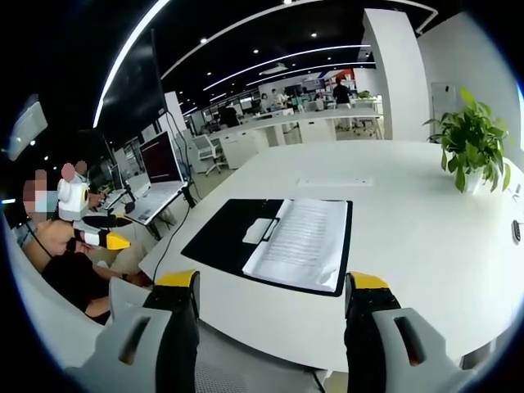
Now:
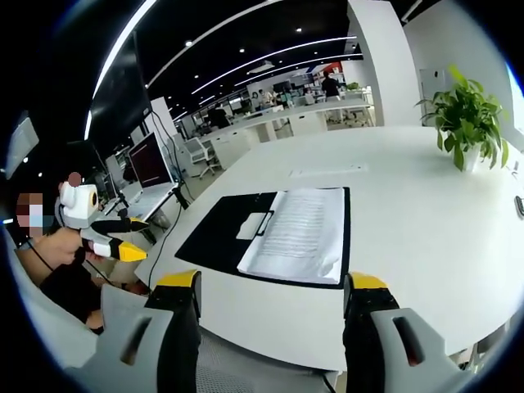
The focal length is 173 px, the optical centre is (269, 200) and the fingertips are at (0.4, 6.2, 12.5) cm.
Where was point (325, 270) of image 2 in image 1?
[324, 278]
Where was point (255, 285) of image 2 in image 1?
[259, 287]
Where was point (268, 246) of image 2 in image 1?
[273, 252]
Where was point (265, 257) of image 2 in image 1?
[269, 262]
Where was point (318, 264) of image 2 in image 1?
[317, 272]
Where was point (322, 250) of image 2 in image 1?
[322, 259]
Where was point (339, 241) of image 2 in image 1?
[338, 252]
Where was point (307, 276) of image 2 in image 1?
[307, 282]
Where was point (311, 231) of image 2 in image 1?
[313, 241]
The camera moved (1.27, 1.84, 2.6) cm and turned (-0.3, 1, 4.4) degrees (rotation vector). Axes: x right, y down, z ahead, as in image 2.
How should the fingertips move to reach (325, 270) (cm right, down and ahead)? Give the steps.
In image 1: (324, 278)
Lens distortion: too large to triangulate
Depth by eye ~ 28.3 cm
Right of the camera ~ 10.2 cm
Down from the camera ~ 12.6 cm
From the fingertips = (right, down, depth) - fingertips = (10.2, 12.6, 28.3) - (0.4, 6.2, 12.5) = (9.8, 6.4, 15.8) cm
If I closed now, would that point be between the fingertips? no
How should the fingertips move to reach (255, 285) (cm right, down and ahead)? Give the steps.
In image 1: (259, 287)
Lens distortion: small
With the camera's turn undone = (259, 287) rotated by (0.3, -1, -4.4) degrees = (263, 287)
Shift in x = 263 - 255 = 8 px, too small to triangulate
Depth by eye ~ 31.6 cm
Right of the camera ~ -2.6 cm
Down from the camera ~ 17.0 cm
From the fingertips = (right, down, depth) - fingertips = (-2.6, 17.0, 31.6) - (0.4, 6.2, 12.5) = (-3.0, 10.8, 19.1) cm
If I closed now, would that point be between the fingertips? no
